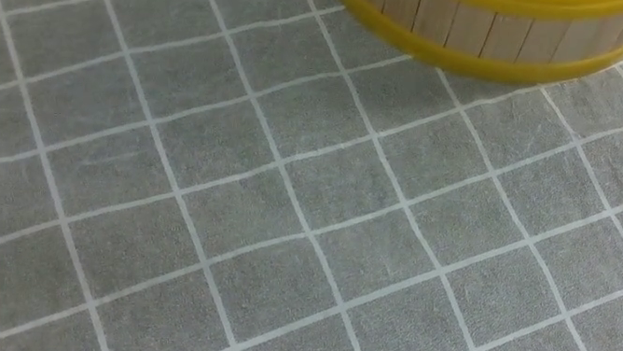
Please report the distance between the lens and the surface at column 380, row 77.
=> 42.9 cm from the camera.
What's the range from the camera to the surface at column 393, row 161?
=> About 40.7 cm from the camera.
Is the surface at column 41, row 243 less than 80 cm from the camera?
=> yes
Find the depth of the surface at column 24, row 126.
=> 40.0 cm from the camera.
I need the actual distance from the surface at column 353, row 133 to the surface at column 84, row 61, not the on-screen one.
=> I'd say 13.1 cm.
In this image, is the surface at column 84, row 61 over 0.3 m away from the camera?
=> yes
